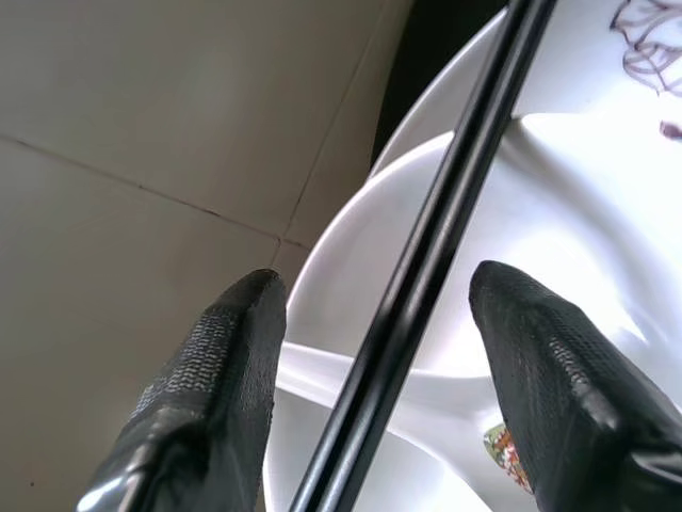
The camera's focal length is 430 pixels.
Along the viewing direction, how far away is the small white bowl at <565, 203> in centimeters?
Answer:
14.1
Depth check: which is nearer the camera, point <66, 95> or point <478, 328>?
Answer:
point <478, 328>
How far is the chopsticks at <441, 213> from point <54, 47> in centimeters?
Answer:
18.5
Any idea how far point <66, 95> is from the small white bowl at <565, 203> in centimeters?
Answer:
21.2
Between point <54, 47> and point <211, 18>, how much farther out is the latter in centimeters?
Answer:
2.8
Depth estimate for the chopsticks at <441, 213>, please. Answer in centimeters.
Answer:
11.0
